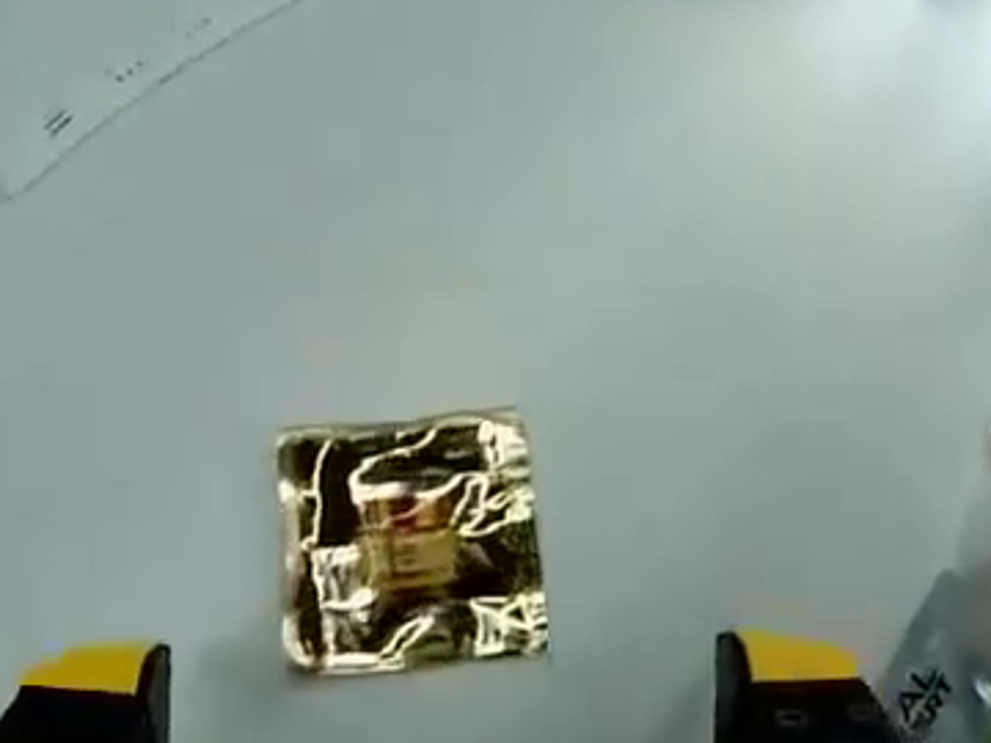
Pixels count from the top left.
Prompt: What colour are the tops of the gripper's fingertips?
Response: Yellow

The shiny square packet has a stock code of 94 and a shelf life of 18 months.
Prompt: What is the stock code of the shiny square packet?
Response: The stock code of the packet is 94.

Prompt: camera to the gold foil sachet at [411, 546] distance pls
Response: Maybe 0.137 meters.

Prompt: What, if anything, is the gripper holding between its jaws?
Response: The gripper isn't holding anything; its jaws are open and apart.

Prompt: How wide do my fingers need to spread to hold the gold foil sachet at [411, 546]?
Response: I'd estimate 0.063 meters.

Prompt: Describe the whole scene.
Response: A shiny, crinkled gold square packet lies on a plain pale grey surface. Two black and yellow gripper fingers show at the bottom corners, and a pale flat item with small dark marks sits at the top left. At the lower right is part of a greyish item with dark lettering.

